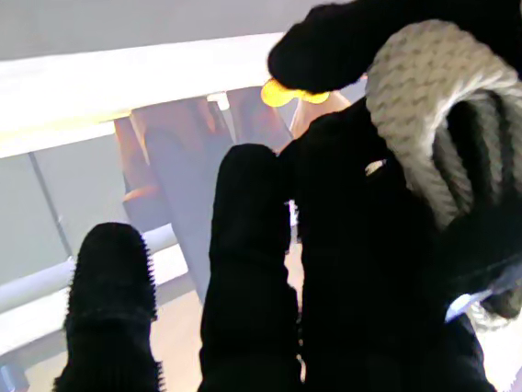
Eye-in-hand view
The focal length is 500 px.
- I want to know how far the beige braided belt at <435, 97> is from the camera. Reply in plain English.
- The photo places the beige braided belt at <435, 97> at a depth of 0.100 meters.
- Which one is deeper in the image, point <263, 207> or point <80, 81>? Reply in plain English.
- Comparing point <263, 207> and point <80, 81>, the more distant object is point <80, 81>.
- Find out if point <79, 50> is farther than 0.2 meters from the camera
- yes
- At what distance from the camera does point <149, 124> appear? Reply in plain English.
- From the viewpoint of this photo, point <149, 124> is 0.458 meters away.
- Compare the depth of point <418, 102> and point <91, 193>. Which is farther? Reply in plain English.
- Looking at point <418, 102> and point <91, 193>, the one further back is point <91, 193>.
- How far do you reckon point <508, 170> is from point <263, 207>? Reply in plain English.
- The distance from point <508, 170> to point <263, 207> is 0.060 meters.
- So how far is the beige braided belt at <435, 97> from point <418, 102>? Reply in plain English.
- Taking depth into account, the beige braided belt at <435, 97> and point <418, 102> are 0.004 meters apart.
